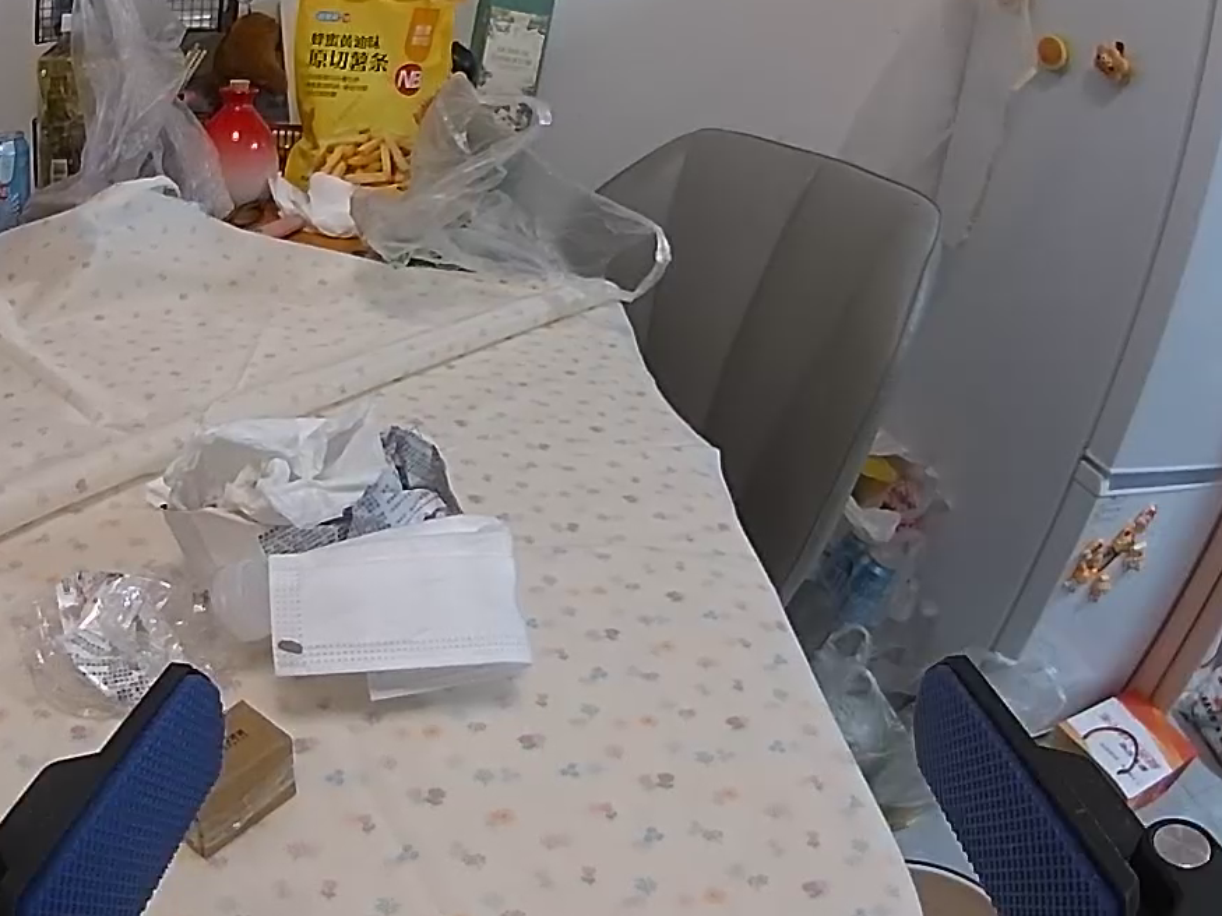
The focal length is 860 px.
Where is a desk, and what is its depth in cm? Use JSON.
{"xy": [509, 876], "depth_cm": 26.7}
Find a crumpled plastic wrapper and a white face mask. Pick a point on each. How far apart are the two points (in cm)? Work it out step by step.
Crumpled plastic wrapper: at (97, 638), depth ~ 30.0 cm
White face mask: at (404, 617), depth ~ 30.9 cm
Difference across the image ~ 12.8 cm
Depth difference = 30.9 - 30.0 = 0.9 cm
Distance = sqrt(difference across the image**2 + depth difference**2) = sqrt(12.8**2 + 0.9**2) = 12.8 cm
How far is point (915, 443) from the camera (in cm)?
142.6
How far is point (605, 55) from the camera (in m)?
1.170
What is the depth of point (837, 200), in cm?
91.2
